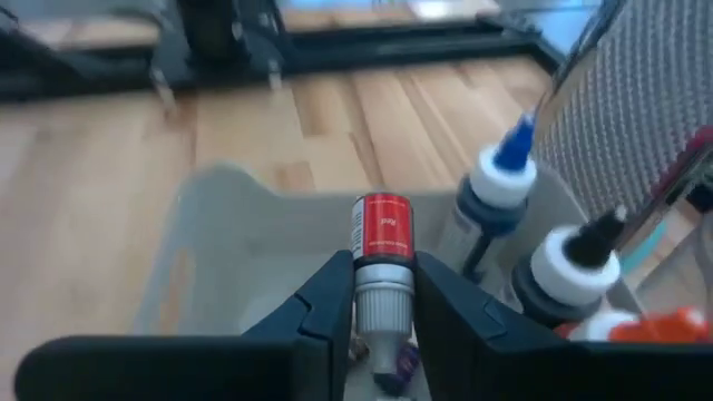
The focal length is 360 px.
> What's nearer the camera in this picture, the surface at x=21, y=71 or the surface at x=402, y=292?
the surface at x=402, y=292
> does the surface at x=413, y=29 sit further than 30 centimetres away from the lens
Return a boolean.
true
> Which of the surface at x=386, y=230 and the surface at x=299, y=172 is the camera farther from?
the surface at x=299, y=172
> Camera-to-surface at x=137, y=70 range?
35.8 centimetres
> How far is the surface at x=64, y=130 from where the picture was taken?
32.6 centimetres
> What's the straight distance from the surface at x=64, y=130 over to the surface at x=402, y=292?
37.3 centimetres
